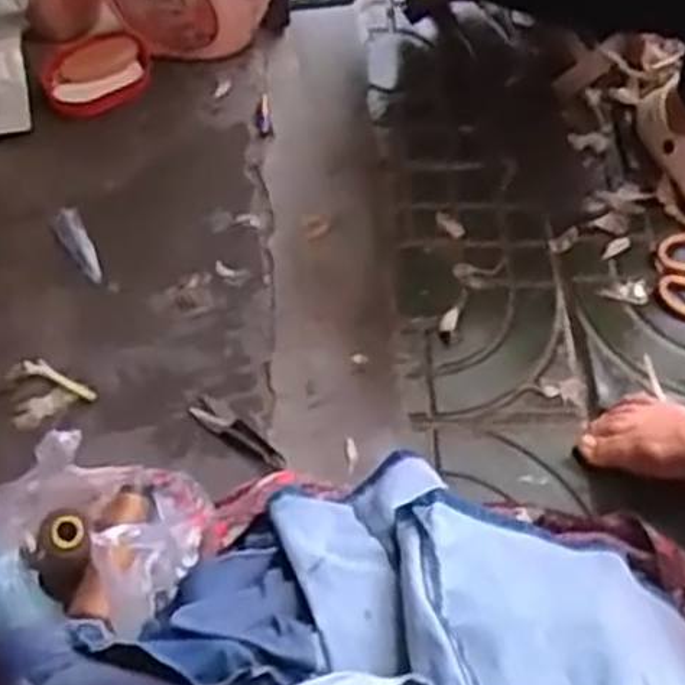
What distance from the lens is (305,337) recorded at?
989 millimetres

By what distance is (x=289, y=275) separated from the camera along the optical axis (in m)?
1.023

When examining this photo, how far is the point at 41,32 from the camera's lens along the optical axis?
1149mm

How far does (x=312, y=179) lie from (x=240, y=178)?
7.7cm

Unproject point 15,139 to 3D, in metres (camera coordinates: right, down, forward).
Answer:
(-0.349, -0.216, 1.082)

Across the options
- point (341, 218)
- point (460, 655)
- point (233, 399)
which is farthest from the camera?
point (341, 218)

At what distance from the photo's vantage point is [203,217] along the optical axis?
103.7 cm

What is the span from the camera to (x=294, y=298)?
1.004 meters

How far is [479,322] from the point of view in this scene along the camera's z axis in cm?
105.3

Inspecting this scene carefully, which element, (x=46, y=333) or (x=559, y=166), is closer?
(x=46, y=333)

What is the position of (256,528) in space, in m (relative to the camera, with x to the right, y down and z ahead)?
(-0.071, 0.153, 0.862)

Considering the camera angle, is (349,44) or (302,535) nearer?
(302,535)

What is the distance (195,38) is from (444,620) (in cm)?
72.6

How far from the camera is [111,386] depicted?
96.6 cm

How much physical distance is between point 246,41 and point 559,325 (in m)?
0.484

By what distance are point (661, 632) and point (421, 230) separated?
1.657 ft

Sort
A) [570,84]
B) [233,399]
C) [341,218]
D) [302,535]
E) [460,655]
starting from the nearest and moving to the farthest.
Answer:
[460,655] → [302,535] → [233,399] → [341,218] → [570,84]

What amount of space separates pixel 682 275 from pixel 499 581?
1.659ft

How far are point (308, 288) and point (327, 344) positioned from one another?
6.0cm

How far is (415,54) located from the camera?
1.284m

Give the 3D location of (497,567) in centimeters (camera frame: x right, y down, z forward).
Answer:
(10.7, 15.4, 72.4)

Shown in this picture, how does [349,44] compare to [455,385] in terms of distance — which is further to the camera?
[349,44]

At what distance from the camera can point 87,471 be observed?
0.824 meters
